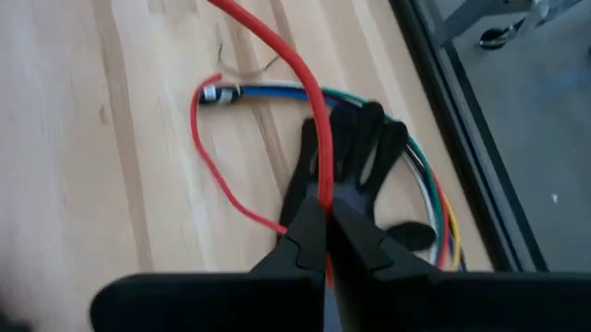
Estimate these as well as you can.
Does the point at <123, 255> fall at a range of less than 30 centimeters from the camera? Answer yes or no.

yes

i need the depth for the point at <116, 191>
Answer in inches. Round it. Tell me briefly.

The point at <116, 191> lies at roughly 9 inches from the camera.

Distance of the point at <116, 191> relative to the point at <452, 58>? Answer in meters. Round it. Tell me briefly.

Taking depth into account, the point at <452, 58> and the point at <116, 191> are 1.76 meters apart.

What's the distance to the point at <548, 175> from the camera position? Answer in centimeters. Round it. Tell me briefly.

From the lens, the point at <548, 175> is about 157 centimeters away.

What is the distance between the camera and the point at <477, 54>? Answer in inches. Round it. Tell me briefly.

The point at <477, 54> has a depth from the camera of 64 inches.

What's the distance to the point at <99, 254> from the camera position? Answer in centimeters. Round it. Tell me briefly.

Along the camera's viewing axis, the point at <99, 254> is 21 centimeters out.

